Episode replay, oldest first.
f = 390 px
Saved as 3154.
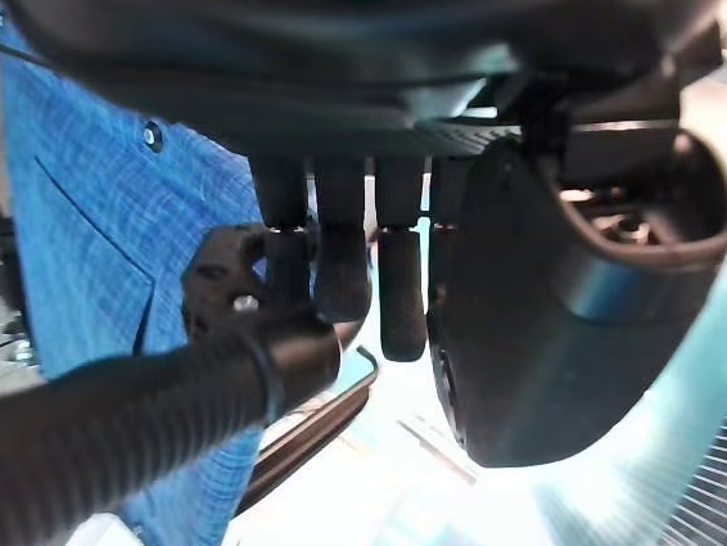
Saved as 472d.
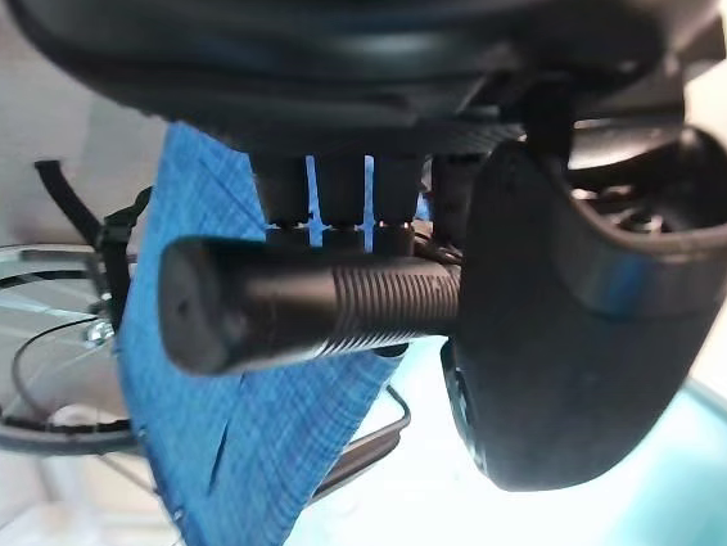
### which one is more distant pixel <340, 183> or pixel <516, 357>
pixel <340, 183>

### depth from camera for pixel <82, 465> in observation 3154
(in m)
0.063 metres

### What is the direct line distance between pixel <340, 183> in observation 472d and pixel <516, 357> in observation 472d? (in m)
0.074 metres

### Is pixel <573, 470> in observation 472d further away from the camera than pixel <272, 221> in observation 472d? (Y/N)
N

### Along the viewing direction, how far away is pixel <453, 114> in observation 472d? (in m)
0.062 metres

